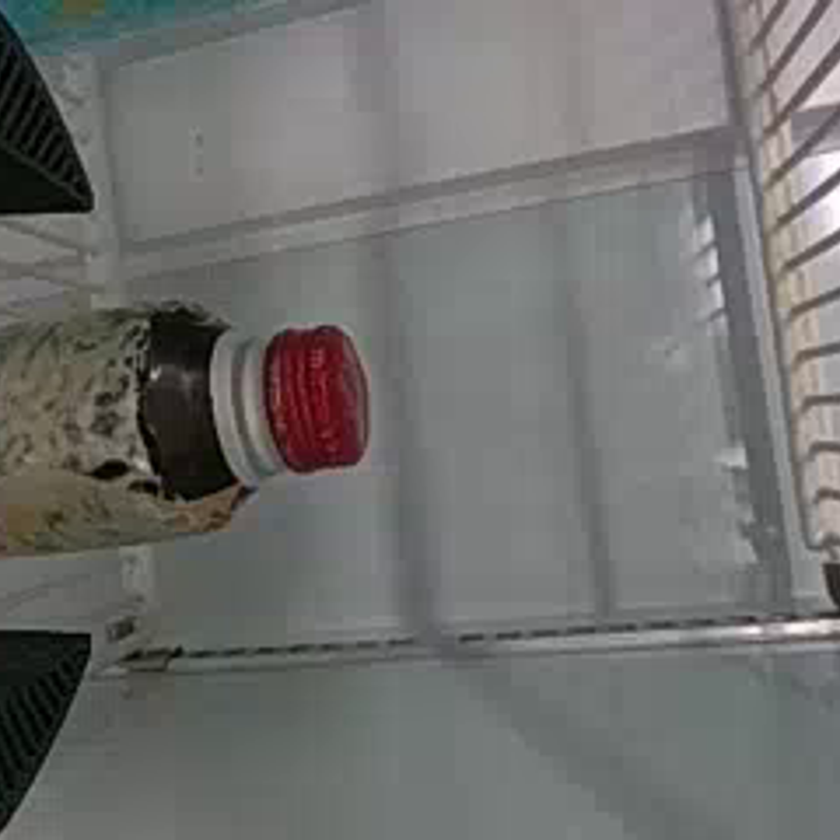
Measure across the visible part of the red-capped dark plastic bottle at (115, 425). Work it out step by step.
True size ≈ 5.9 cm
Edges: (101, 314), (130, 543)
Size in pixels = √((130 − 101)² + (543 − 314)²) = 231 px
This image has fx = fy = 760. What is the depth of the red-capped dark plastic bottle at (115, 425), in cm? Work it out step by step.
Depth = focal length × true size ÷ size in pixels = 760 × 5.9 ÷ 231 = 19.4 cm
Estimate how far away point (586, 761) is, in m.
0.190
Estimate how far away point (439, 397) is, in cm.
33.9
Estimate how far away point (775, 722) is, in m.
0.200
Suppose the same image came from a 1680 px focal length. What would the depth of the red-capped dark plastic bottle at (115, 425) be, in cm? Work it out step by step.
Depth = focal length × true size ÷ size in pixels = 1680 × 5.9 ÷ 231 = 42.9 cm
